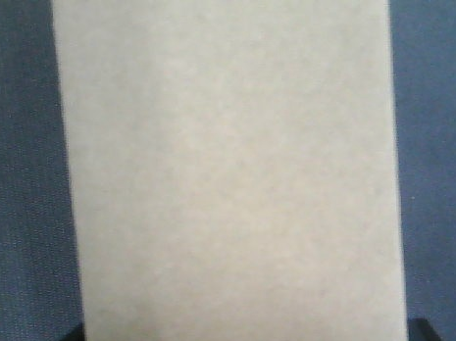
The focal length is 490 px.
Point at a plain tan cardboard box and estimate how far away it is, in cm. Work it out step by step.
Position in the image: (230, 136)
Edges: (78, 243), (399, 225)
Size in the image = √((399 - 78)² + (243 - 225)²) = 322 px
True size ≈ 5.0 cm
Depth = focal length · true size / size in the image = 490 · 5.0 / 322 = 7.6 cm
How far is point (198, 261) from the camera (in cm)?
7.4
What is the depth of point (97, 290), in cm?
7.6
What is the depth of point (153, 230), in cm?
7.5
